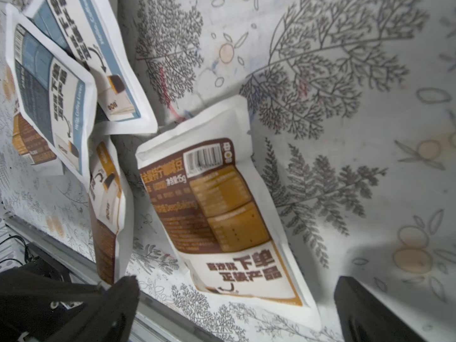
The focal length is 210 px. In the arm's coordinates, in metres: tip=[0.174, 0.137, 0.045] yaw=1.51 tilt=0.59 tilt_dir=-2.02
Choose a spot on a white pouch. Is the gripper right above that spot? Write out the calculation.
White pouch: pixel (204, 184)
Spot straight below the gripper: (253, 267)
Error right in the picture ≈ -0.022 m
Error up in the picture ≈ 0.040 m
Picture right, in the arm's axes = (cos(yaw), sin(yaw)) = (cos(1.51), sin(1.51)) = (0.061, 0.998)
Picture up, in the arm's axes = (-sin(yaw), cos(yaw)) = (-0.998, 0.061)
Move = error right × picture right + error up × picture up = -0.022 × (0.061, 0.998) + 0.040 × (-0.998, 0.061) = (-0.041, -0.020) m
Target = tip + move = (0.174, 0.137) + (-0.041, -0.020) = (0.133, 0.117) m
Length of the move = √((-0.041)² + (-0.020)²) = 0.046 m
Lined up (within 0.02 m)? 0.046 ≥ 0.02, so no
